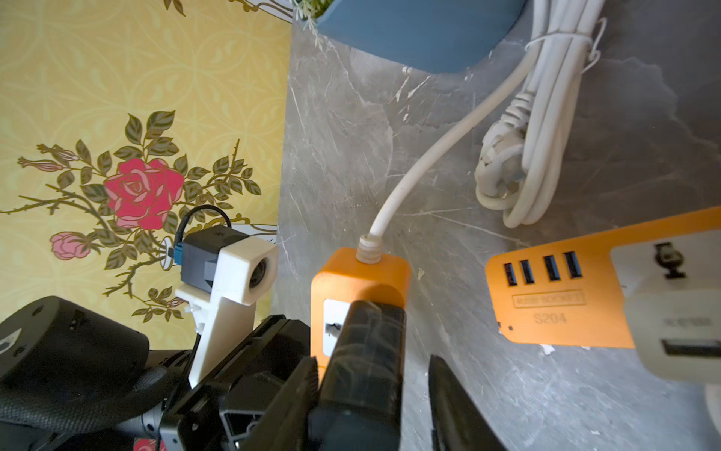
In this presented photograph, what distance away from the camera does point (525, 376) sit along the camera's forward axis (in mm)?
170

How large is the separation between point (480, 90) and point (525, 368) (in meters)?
0.19

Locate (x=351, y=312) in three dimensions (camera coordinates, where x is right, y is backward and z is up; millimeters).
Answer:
(-6, -98, -31)

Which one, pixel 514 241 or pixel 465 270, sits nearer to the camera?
pixel 514 241

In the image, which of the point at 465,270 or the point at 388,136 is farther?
the point at 388,136

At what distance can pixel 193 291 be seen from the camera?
0.15 meters

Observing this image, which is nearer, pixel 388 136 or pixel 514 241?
pixel 514 241

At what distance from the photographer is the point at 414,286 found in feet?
0.80

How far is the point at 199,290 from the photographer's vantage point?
0.506 ft

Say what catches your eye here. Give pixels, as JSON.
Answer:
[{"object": "white adapter", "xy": [678, 335]}]

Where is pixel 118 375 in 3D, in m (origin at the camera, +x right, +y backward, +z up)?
(-0.141, -0.143, -0.079)

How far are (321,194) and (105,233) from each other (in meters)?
0.41

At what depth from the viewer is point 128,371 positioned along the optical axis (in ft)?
0.48

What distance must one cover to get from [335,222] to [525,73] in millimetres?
265

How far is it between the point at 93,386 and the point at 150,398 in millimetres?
27

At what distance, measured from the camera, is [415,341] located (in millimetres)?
242

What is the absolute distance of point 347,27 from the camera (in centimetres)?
13.9

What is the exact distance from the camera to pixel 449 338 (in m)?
0.21
